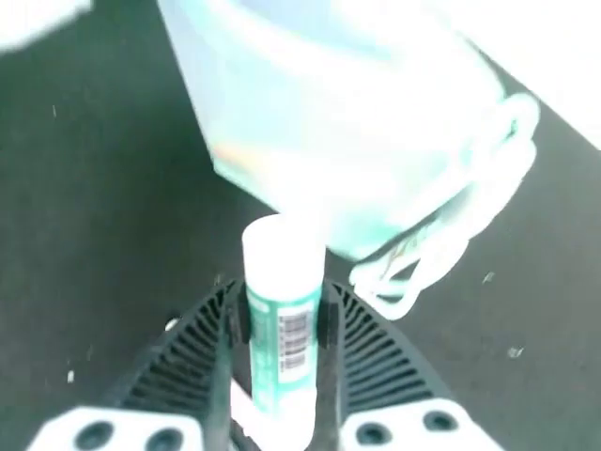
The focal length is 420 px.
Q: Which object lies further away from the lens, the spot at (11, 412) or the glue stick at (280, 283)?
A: spot at (11, 412)
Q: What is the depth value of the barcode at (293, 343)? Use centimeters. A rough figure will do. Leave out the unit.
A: 13
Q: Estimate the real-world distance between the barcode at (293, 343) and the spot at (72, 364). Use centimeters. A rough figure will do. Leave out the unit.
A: 20
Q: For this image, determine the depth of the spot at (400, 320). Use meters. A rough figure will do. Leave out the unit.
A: 0.31
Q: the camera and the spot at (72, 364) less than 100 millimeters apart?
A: no
